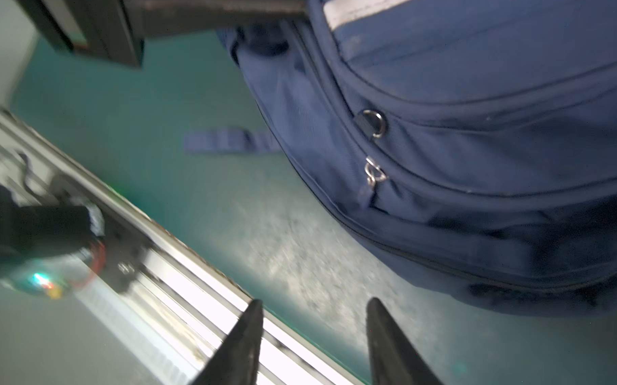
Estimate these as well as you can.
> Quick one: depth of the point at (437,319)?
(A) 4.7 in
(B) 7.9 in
(B) 7.9 in
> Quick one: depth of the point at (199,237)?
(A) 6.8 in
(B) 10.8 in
(B) 10.8 in
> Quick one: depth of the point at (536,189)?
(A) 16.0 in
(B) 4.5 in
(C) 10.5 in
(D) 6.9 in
(B) 4.5 in
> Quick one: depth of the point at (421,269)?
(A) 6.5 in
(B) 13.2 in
(A) 6.5 in
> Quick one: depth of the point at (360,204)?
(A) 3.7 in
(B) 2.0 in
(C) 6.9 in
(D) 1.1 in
(C) 6.9 in
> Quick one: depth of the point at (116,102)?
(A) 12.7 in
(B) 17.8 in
(A) 12.7 in
